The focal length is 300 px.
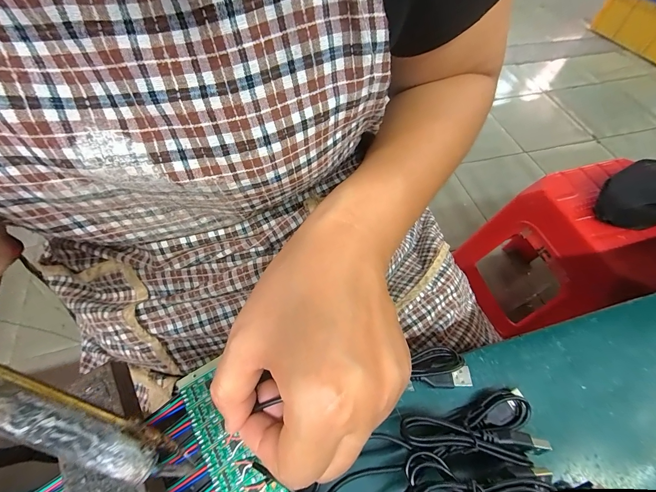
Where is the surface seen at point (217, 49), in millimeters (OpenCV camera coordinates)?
(-39, -70, 106)

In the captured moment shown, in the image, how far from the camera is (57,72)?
10.7 centimetres

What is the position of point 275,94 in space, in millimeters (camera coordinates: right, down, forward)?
(-21, -61, 119)

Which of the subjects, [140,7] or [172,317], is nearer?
[140,7]

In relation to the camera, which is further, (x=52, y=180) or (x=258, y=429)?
(x=258, y=429)

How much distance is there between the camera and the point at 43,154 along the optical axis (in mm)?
113

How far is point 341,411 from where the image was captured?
11.2cm

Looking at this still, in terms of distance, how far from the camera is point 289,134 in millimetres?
128

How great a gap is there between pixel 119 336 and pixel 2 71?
17.6 cm

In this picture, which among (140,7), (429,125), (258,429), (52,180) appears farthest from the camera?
(429,125)

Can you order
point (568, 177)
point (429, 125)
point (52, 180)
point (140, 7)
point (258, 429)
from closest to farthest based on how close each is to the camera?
point (140, 7) → point (52, 180) → point (258, 429) → point (429, 125) → point (568, 177)

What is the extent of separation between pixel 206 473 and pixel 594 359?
0.853ft

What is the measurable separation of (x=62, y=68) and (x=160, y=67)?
0.035 m

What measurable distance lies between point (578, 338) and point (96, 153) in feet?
1.012

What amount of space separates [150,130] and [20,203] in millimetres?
75

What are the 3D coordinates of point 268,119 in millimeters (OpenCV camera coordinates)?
(-24, -52, 122)

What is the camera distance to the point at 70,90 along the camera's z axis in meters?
0.110

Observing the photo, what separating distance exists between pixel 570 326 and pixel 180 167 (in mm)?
281

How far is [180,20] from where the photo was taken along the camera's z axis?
0.335 ft

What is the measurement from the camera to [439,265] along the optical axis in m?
0.318

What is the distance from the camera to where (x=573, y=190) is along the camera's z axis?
2.005ft

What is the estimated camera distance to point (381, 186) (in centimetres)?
16.9

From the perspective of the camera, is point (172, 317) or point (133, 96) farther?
point (172, 317)
